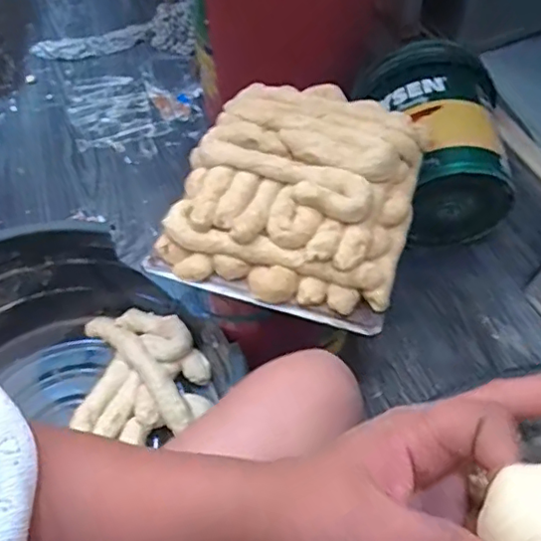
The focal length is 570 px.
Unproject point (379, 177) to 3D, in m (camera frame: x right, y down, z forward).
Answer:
(0.151, -0.129, 0.793)

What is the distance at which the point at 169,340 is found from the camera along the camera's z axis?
3.336ft

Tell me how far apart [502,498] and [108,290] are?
3.110ft

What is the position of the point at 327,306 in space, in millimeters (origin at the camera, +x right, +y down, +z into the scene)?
(74, 47, 744)

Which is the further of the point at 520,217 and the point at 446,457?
the point at 520,217

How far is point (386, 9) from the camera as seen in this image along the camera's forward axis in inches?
56.17

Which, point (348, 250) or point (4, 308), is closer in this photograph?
point (348, 250)

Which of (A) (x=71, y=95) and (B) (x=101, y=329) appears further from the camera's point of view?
(A) (x=71, y=95)

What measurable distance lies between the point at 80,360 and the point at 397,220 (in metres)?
0.63

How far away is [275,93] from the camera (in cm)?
88.9

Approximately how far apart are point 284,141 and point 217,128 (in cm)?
10.4

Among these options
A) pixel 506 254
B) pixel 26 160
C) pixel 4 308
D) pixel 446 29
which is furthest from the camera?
pixel 446 29

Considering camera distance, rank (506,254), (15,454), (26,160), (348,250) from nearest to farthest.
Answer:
(15,454) < (348,250) < (506,254) < (26,160)

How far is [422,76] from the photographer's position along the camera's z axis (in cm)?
111.2

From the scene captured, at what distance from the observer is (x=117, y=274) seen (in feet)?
3.46

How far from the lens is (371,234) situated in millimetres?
763

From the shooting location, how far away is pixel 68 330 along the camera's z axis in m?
1.09

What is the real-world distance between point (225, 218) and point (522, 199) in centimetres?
81.6

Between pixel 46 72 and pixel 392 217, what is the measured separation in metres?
1.18

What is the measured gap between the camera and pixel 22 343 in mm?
1074

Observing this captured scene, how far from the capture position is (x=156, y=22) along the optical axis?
5.073ft

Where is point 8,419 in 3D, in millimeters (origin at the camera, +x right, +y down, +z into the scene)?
(-140, 79, 307)

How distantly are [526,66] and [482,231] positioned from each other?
656 mm
